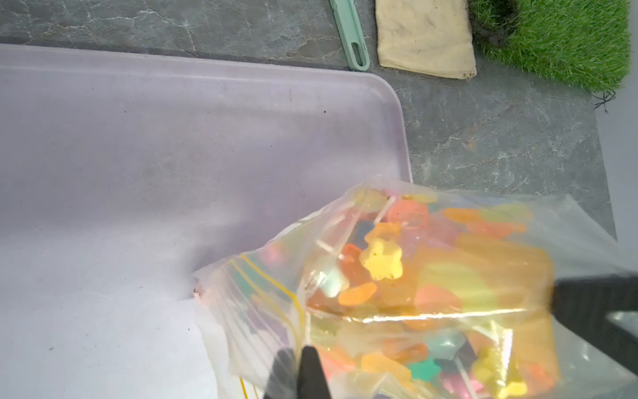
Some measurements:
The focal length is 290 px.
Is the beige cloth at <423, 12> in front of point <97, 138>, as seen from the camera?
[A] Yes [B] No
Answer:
[B] No
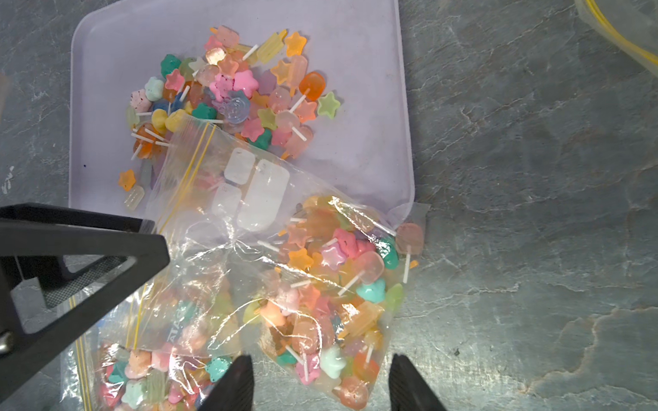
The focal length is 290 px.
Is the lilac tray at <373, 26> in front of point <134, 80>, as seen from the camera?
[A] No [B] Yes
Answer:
[B] Yes
